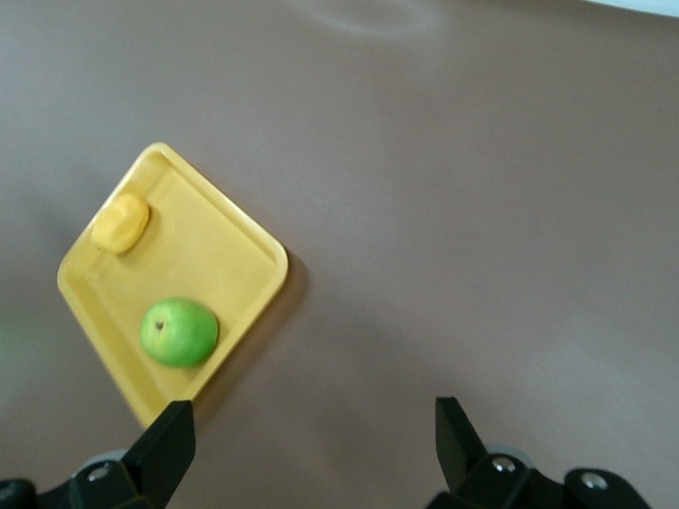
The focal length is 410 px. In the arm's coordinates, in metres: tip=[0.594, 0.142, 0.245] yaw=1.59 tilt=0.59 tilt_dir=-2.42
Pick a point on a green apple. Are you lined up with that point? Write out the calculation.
Green apple: at (180, 329)
Where the gripper would land: (436, 397)
Gap right in the image ~ -0.261 m
Gap up in the image ~ 0.074 m
Image right, in the arm's axes = (cos(yaw), sin(yaw)) = (cos(1.59), sin(1.59)) = (-0.019, 1.000)
Image up, in the arm's axes = (-sin(yaw), cos(yaw)) = (-1.000, -0.019)
Move = gap right * image right + gap up * image up = -0.261 * (-0.019, 1.000) + 0.074 * (-1.000, -0.019) = (-0.069, -0.262) m
Goal = tip + move = (0.594, 0.142) + (-0.069, -0.262) = (0.525, -0.120) m
Length of the move = sqrt((-0.069)**2 + (-0.262)**2) = 0.271 m
Lined up (within 0.02 m)? 0.271 >= 0.02, so no
